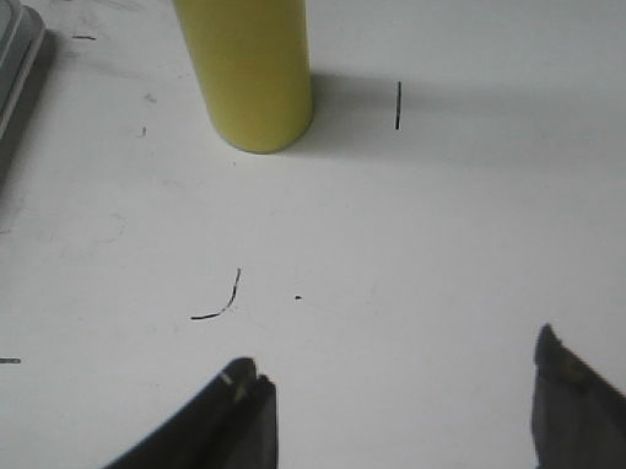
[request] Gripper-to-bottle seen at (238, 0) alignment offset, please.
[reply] Left by 7.0 centimeters, up by 7.2 centimeters
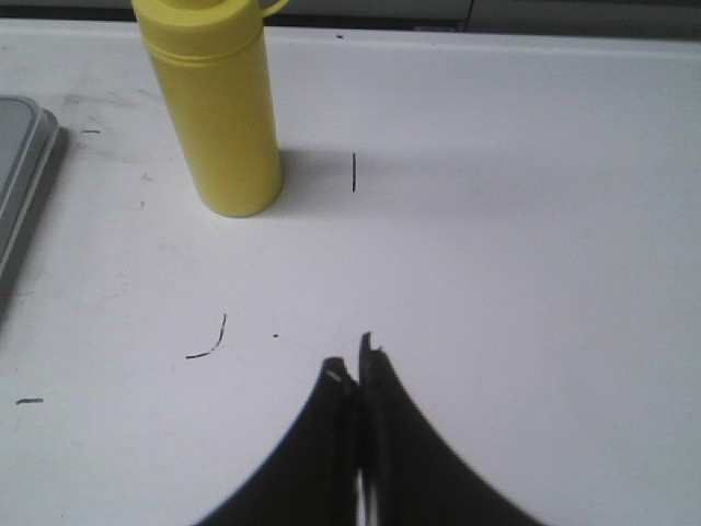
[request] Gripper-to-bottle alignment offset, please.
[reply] Left by 7.3 centimeters, up by 7.2 centimeters
